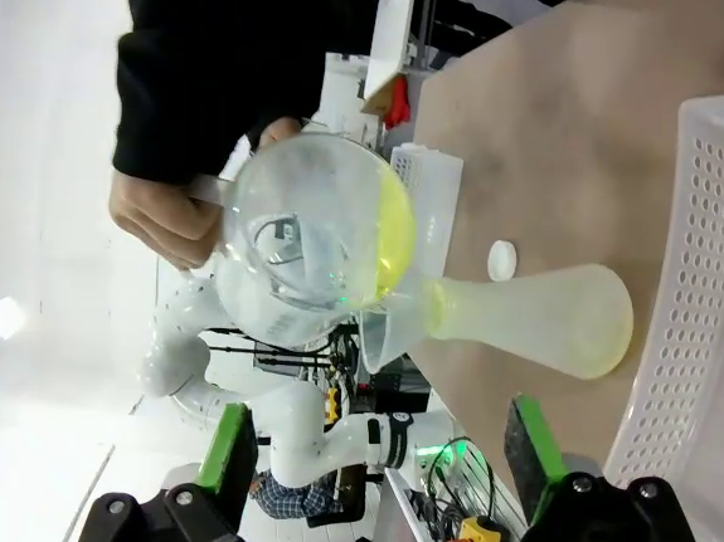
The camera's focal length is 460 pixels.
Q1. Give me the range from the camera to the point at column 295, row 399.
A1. Approximately 87.8 centimeters.

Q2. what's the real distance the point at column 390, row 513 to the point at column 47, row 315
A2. I get 477.7 centimeters.

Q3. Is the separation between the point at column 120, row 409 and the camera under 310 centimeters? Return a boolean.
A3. false

